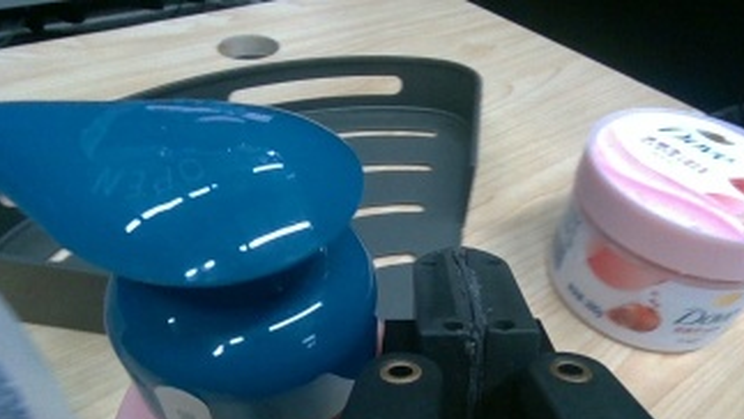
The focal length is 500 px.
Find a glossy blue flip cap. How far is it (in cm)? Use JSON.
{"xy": [127, 183], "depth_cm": 6.5}
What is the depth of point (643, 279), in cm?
20.4
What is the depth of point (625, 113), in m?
0.232
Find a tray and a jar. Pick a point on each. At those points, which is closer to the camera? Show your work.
Tray: at (408, 125), depth ≈ 34.2 cm
Jar: at (696, 212), depth ≈ 18.5 cm
Depths: 18.5 < 34.2
Answer: jar
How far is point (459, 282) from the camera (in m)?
0.099
